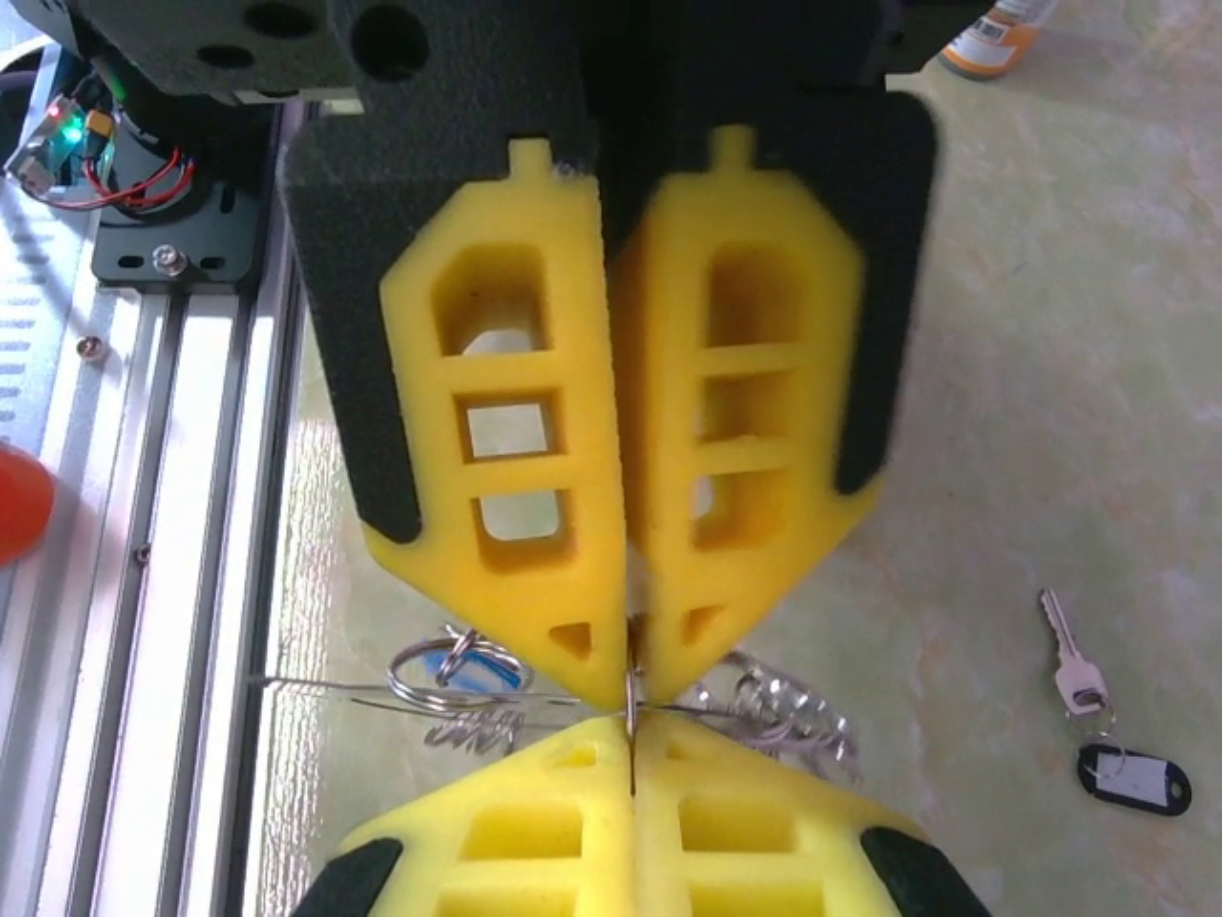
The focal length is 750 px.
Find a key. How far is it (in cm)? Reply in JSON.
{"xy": [1079, 682], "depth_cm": 31.6}
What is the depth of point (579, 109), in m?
0.063
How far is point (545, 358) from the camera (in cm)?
6.9
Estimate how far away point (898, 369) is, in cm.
7.6
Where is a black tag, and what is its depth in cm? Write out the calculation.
Position in the image: (1152, 784)
Edge pixels: (1127, 807), (1141, 753)
Size in the image = √((1141 - 1127)² + (807 - 753)²) = 56 px
Physical size ≈ 2.3 cm
Depth = focal length · physical size / size in the image = 750 · 2.3 / 56 = 30.8 cm
